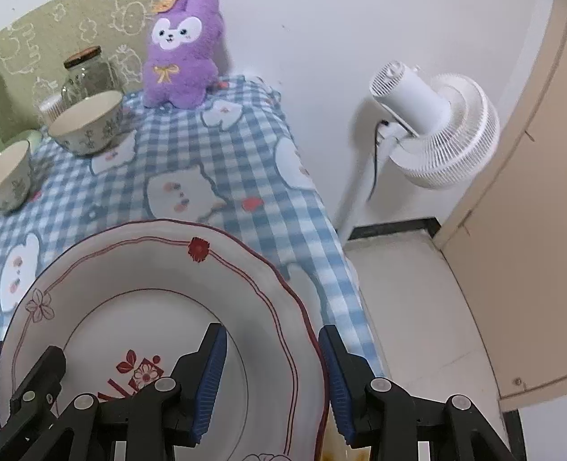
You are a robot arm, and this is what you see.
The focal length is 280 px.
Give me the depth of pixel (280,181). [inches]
Approximately 12.1 inches

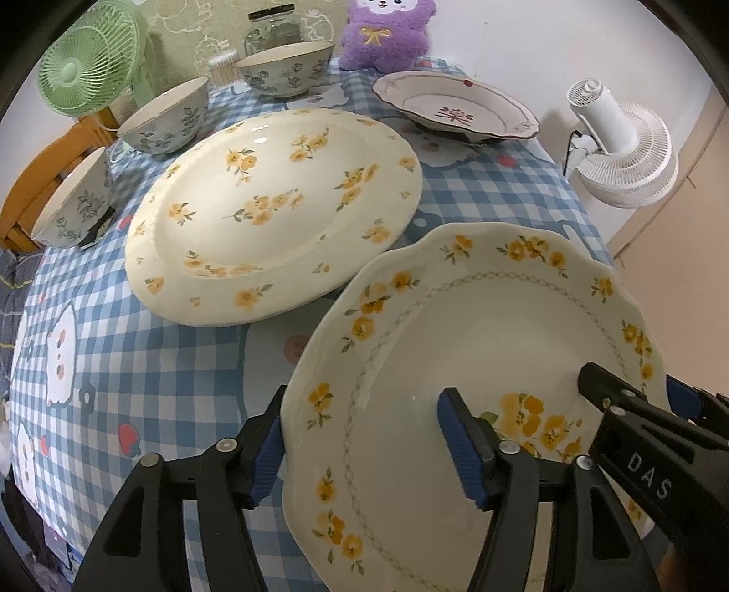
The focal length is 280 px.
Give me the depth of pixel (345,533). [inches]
Approximately 3.4 inches

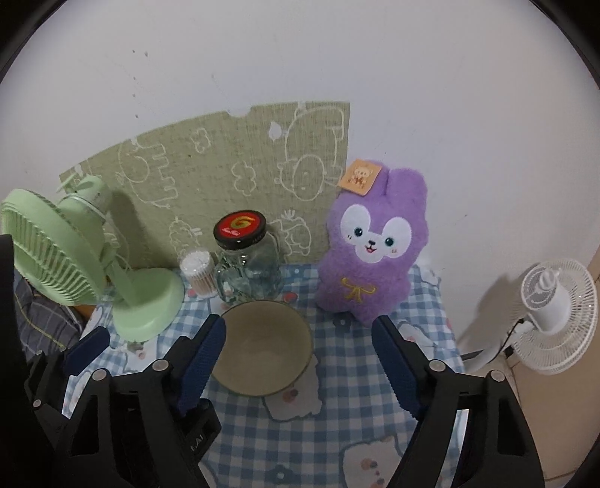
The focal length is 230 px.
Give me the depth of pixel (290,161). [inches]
Approximately 11.5 inches

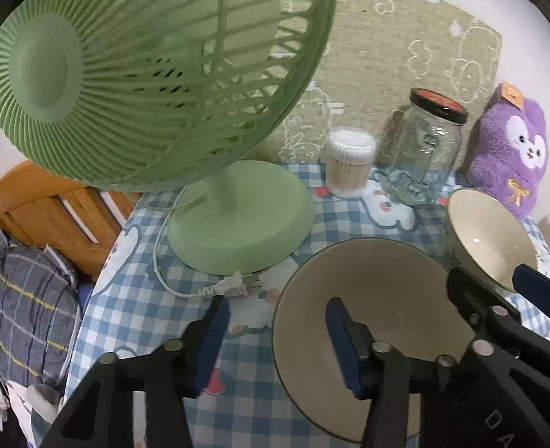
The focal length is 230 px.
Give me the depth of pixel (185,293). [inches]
Approximately 7.9 inches

